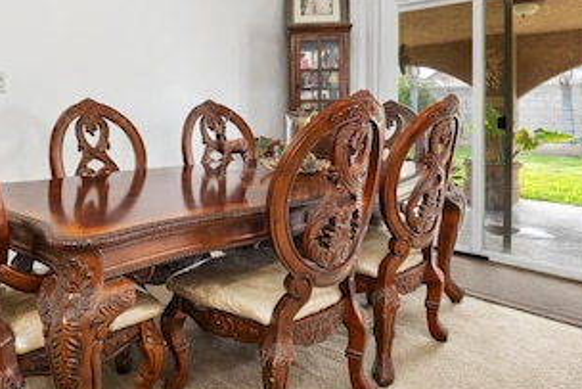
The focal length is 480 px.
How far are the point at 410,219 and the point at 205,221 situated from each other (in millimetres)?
846

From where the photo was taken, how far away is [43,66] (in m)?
2.45

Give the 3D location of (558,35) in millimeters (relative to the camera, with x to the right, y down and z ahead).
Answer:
(1740, -1100, 3413)

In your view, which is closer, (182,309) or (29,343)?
(29,343)

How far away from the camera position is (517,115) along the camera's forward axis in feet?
11.9

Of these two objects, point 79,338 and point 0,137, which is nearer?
point 79,338

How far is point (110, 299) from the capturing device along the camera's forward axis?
1.14 meters

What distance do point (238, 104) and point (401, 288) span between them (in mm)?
2093

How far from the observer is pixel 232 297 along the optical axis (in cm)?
154

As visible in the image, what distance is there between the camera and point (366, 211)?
5.17ft

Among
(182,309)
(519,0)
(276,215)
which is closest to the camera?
(276,215)

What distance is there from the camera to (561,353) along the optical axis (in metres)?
2.42

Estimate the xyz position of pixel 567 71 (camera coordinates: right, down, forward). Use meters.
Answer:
(1.77, -0.85, 3.41)

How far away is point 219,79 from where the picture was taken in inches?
138

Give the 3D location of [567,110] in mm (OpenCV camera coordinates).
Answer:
(1769, -600, 3458)

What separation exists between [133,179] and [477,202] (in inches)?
104

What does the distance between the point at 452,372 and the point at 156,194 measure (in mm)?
1386

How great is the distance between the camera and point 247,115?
3.82 m

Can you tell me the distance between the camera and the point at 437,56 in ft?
12.6

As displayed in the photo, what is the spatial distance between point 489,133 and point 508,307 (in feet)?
4.37

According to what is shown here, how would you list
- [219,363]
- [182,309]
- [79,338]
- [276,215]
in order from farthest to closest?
[219,363] → [182,309] → [276,215] → [79,338]

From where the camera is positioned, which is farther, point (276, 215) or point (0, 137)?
point (0, 137)

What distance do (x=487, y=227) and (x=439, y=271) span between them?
1.47 meters
